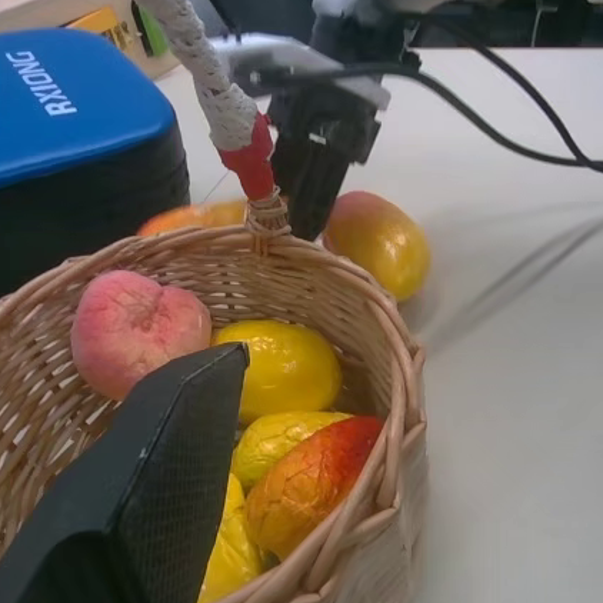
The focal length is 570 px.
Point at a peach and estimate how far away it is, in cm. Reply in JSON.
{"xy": [136, 323], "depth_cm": 25.5}
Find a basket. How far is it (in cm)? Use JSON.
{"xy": [9, 415], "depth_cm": 23.8}
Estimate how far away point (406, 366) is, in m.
0.20
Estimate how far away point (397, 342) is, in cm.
21.7
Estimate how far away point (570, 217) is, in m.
0.43
